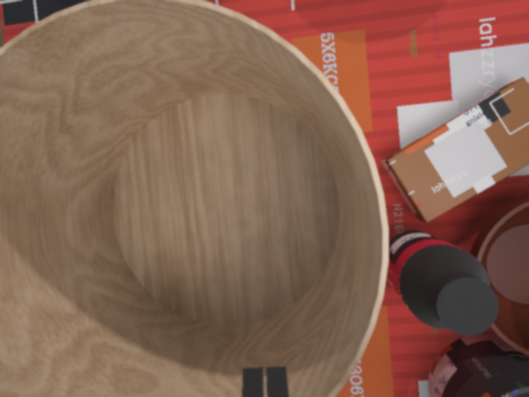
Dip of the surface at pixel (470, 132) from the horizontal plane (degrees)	0 degrees
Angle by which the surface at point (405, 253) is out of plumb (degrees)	0 degrees
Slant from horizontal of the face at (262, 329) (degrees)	88 degrees
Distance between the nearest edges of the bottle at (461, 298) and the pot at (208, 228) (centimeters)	3.3 cm
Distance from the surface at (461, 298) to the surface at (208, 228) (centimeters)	19.1 cm
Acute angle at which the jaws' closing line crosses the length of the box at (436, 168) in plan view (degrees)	30 degrees
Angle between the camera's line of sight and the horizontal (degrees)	82 degrees
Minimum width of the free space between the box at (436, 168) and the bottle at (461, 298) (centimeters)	0.8 cm
